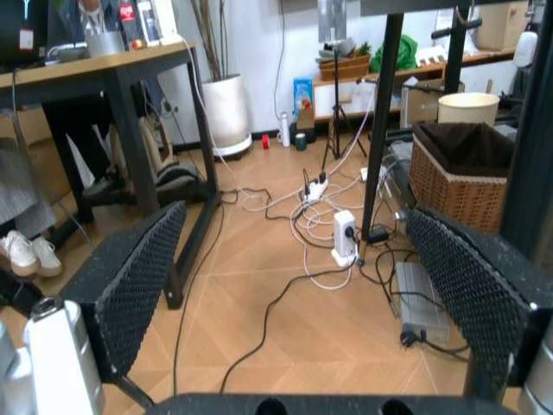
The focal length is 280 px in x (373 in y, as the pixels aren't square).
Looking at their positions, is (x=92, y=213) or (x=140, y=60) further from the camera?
(x=92, y=213)

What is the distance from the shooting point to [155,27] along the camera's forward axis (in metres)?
1.238

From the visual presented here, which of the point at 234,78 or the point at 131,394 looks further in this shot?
the point at 234,78

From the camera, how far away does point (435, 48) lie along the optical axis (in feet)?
7.131

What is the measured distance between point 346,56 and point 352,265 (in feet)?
4.782

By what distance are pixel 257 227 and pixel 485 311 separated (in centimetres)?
144.8

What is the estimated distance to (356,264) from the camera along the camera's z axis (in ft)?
3.881

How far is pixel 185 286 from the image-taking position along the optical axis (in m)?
1.238

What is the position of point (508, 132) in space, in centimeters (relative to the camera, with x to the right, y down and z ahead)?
(124.7, -30.1, 148.6)

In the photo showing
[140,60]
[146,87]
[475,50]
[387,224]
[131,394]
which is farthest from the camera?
[475,50]

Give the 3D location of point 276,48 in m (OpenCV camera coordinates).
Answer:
(0.005, -1.028, 2.404)

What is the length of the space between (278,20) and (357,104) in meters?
0.849

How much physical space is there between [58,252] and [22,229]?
0.324m

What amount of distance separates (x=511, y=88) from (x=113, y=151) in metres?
2.897

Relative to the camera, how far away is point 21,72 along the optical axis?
851 mm

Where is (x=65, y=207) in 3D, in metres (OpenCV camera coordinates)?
(-1.616, 0.001, 2.122)

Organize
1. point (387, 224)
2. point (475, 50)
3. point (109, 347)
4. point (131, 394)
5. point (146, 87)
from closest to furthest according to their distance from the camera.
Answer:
point (109, 347)
point (131, 394)
point (387, 224)
point (146, 87)
point (475, 50)

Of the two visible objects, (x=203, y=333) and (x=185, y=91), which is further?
(x=185, y=91)

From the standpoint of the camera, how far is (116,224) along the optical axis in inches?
70.52

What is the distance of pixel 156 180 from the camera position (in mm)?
1631

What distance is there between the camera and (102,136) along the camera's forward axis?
194.5 cm

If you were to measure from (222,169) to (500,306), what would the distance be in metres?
2.210

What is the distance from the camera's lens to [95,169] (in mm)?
1799
